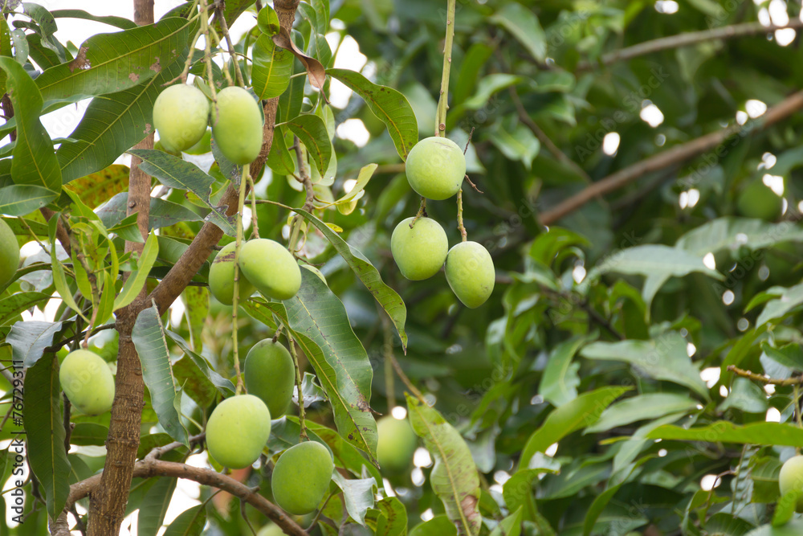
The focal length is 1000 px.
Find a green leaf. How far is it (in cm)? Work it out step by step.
Position in the image: (333, 357)
Edge pixels: (301, 272), (375, 458)
Size in the image = sqrt((375 - 301)^2 + (458 - 272)^2) = 200 px
Actual size: about 23.4 cm
Depth = focal length * actual size / size in the image = 1000 * 23.4 / 200 = 117.0 cm
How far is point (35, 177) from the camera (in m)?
1.106
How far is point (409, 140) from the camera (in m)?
1.246
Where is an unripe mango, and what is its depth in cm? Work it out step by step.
Position in the image: (237, 125)
Edge pixels: (231, 86), (242, 165)
Size in the image = sqrt((242 - 231)^2 + (165 - 86)^2) = 80 px
Actual size: about 8.1 cm
Depth = focal length * actual size / size in the image = 1000 * 8.1 / 80 = 101.2 cm
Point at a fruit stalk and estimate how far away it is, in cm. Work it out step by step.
Position in the image: (238, 280)
Edge pixels: (234, 394), (244, 165)
Size in the image = sqrt((244 - 234)^2 + (394 - 165)^2) = 229 px
Actual size: about 23.4 cm
Depth = focal length * actual size / size in the image = 1000 * 23.4 / 229 = 102.2 cm
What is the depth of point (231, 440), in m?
1.017
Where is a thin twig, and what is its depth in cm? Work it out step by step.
Position in the image: (299, 390)
Edge pixels: (289, 329), (305, 440)
Size in the image = sqrt((305 - 289)^2 + (440 - 329)^2) = 112 px
Actual size: about 13.1 cm
Depth = focal length * actual size / size in the image = 1000 * 13.1 / 112 = 117.0 cm
